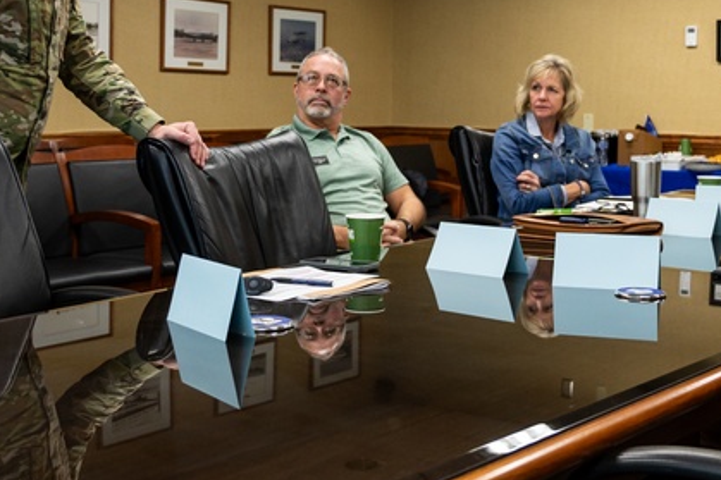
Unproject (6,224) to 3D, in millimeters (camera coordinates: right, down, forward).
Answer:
(-697, -35, 2225)

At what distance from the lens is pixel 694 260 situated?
239 centimetres

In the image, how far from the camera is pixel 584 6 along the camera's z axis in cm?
748

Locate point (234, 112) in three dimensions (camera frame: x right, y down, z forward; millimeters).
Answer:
(-810, -835, 7133)

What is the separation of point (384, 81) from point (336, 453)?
7.45m

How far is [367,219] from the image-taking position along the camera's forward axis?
91.2 inches

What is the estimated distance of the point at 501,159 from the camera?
4130mm

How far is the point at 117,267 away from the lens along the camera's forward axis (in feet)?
15.0

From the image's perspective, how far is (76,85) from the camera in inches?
117

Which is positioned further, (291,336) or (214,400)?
(291,336)

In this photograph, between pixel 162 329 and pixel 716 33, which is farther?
pixel 716 33

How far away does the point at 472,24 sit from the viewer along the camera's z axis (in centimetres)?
799

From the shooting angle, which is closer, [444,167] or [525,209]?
[525,209]

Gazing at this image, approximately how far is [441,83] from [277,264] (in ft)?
18.9

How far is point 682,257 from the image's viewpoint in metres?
2.45

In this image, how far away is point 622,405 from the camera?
1227 millimetres

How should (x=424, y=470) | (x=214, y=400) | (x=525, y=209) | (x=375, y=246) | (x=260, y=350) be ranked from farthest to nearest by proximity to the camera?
1. (x=525, y=209)
2. (x=375, y=246)
3. (x=260, y=350)
4. (x=214, y=400)
5. (x=424, y=470)

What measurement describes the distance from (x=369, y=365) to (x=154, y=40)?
542cm

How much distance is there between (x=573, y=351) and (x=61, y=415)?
2.22 ft

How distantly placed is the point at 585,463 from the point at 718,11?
6338mm

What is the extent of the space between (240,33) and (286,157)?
445 cm

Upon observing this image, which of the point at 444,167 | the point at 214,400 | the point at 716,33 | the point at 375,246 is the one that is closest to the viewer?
the point at 214,400

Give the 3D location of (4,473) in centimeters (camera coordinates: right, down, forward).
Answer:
(-31, 20, 100)
